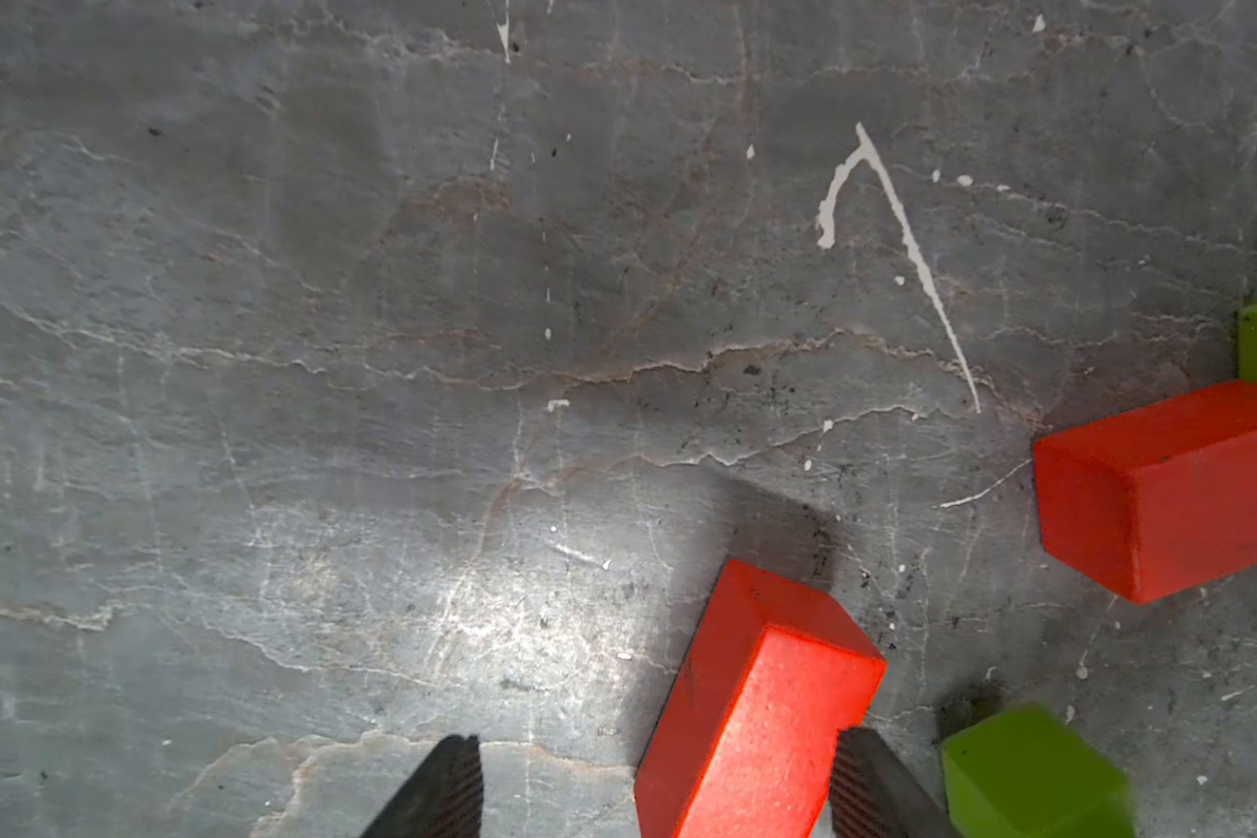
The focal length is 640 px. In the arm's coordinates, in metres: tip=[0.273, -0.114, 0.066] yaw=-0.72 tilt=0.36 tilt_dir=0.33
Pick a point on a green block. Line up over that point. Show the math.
Green block: at (1042, 814)
Going straight down, the gripper lands at: (613, 609)
Error right in the image: about 0.088 m
Error up in the image: about -0.036 m
Image right, in the arm's axes = (cos(yaw), sin(yaw)) = (cos(-0.72), sin(-0.72)) = (0.752, -0.659)
Image up, in the arm's axes = (-sin(yaw), cos(yaw)) = (0.659, 0.752)
Move = error right * image right + error up * image up = 0.088 * (0.752, -0.659) + (-0.036) * (0.659, 0.752) = (0.042, -0.085) m
Goal = tip + move = (0.273, -0.114) + (0.042, -0.085) = (0.315, -0.199) m
Length of the move = sqrt(0.042^2 + (-0.085)^2) = 0.095 m
Lined up to begin with (within 0.02 m)? 0.095 >= 0.02, so no
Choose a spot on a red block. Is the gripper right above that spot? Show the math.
Red block: at (1220, 477)
Going straight down, the gripper lands at: (613, 609)
Error right in the image: about 0.125 m
Error up in the image: about 0.033 m
Image right, in the arm's axes = (cos(yaw), sin(yaw)) = (cos(-0.72), sin(-0.72)) = (0.752, -0.659)
Image up, in the arm's axes = (-sin(yaw), cos(yaw)) = (0.659, 0.752)
Move = error right * image right + error up * image up = 0.125 * (0.752, -0.659) + 0.033 * (0.659, 0.752) = (0.116, -0.058) m
Goal = tip + move = (0.273, -0.114) + (0.116, -0.058) = (0.389, -0.172) m
Length of the move = sqrt(0.116^2 + (-0.058)^2) = 0.130 m
Lined up (within 0.02 m)? 0.130 >= 0.02, so no
